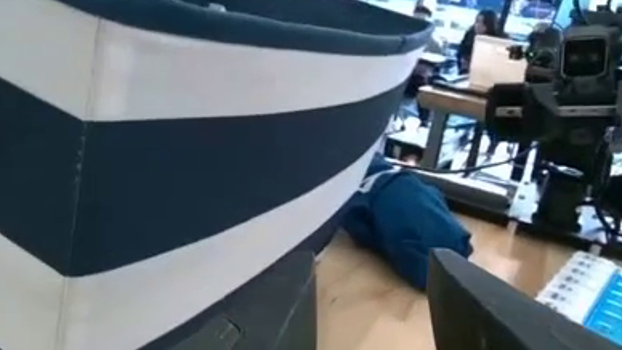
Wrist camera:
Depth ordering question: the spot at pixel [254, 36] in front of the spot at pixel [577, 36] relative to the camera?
Yes
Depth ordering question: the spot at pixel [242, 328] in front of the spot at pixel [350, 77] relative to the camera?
Yes
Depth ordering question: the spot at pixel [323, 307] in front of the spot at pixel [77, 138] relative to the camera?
No
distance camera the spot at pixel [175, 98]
6.8 inches
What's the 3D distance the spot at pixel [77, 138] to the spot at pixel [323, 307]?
13.4 inches
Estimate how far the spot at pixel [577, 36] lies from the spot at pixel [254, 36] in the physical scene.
18.5 inches
